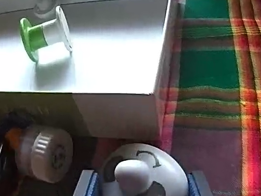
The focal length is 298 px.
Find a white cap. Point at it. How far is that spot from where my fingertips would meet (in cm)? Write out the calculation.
Where the fingertips would meet: pixel (141, 187), depth: about 12.9 cm
White cap: pixel (45, 150), depth: about 12.9 cm
Ahead = object depth - fingertip depth = 12.9 - 12.9 = 0.0 cm
Right of the fingertips: about -4.3 cm
Down from the fingertips: about -1.6 cm
Distance = sqrt(ahead^2 + right^2 + down^2) = sqrt(0.0^2 + (-4.3)^2 + (-1.6)^2) = 4.6 cm
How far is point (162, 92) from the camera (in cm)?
15.1
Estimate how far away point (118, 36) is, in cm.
21.5
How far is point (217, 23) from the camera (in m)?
0.21
